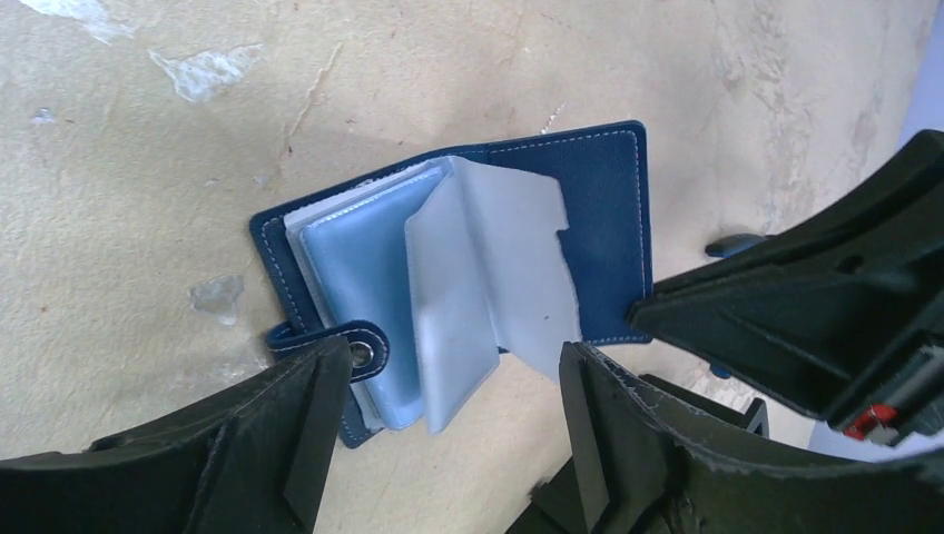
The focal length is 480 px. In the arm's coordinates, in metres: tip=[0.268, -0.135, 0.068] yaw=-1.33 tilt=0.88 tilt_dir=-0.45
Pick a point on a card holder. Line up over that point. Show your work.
Card holder: at (591, 158)
Going straight down, the gripper lands at: (391, 316)
Gap right in the image: about 0.064 m
Gap up in the image: about 0.058 m
Image right, in the arm's axes = (cos(yaw), sin(yaw)) = (cos(-1.33), sin(-1.33)) = (0.238, -0.971)
Image up, in the arm's axes = (-sin(yaw), cos(yaw)) = (0.971, 0.238)
Move = gap right * image right + gap up * image up = 0.064 * (0.238, -0.971) + 0.058 * (0.971, 0.238) = (0.072, -0.048) m
New position = tip + move = (0.268, -0.135) + (0.072, -0.048) = (0.340, -0.183) m
Length of the move = sqrt(0.072^2 + (-0.048)^2) = 0.087 m
Lined up already (within 0.02 m)? 0.087 >= 0.02, so no
